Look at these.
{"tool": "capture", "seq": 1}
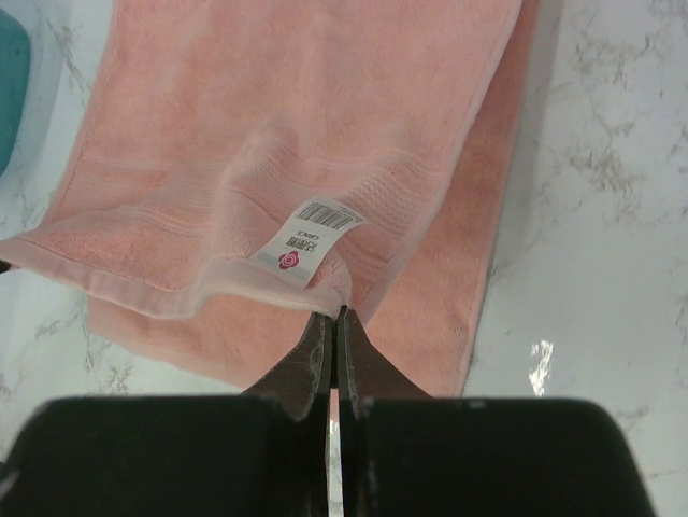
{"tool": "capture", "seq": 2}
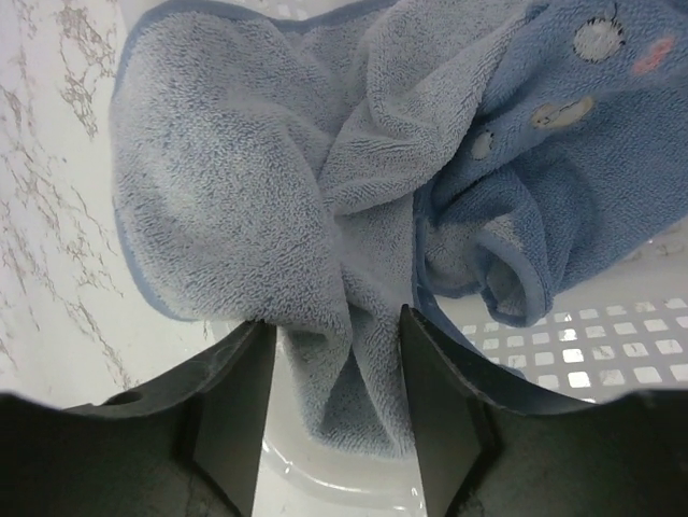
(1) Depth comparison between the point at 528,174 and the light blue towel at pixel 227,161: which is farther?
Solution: the point at 528,174
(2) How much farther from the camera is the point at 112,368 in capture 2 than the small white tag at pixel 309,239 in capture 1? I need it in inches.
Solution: 6.8 in
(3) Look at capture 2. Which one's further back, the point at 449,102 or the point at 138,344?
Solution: the point at 138,344
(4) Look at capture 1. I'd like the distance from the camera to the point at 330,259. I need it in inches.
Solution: 6.7 in
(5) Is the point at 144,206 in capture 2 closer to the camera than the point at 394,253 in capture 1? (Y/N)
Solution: Y
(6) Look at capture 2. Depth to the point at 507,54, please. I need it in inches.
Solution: 6.2 in
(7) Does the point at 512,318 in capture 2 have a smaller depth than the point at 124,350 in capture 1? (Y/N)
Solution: Y
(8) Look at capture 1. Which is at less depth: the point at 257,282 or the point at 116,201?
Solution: the point at 257,282
